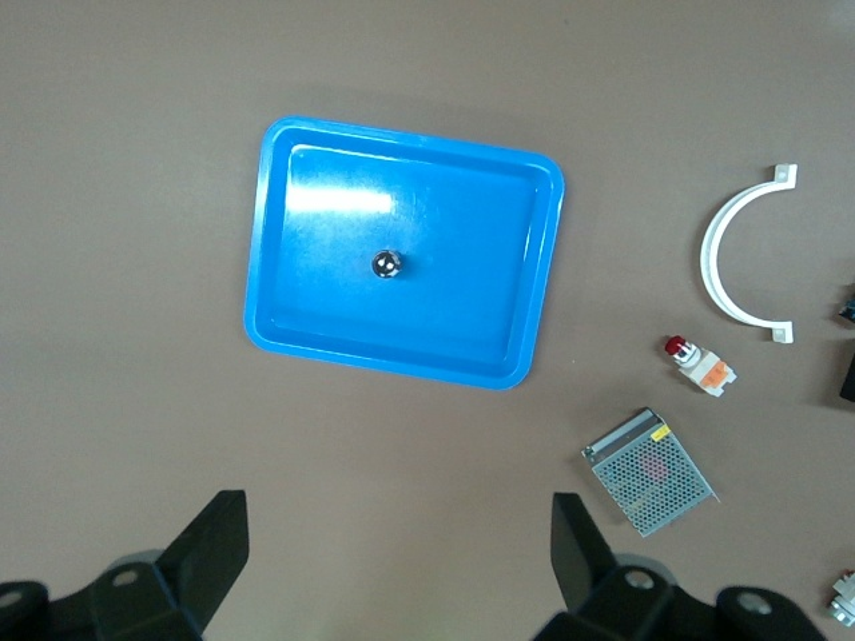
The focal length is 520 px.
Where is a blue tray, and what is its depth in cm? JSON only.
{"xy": [273, 321], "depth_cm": 62.0}
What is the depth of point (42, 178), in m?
0.608
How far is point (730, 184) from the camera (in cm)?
58.2
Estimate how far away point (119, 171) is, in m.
0.603
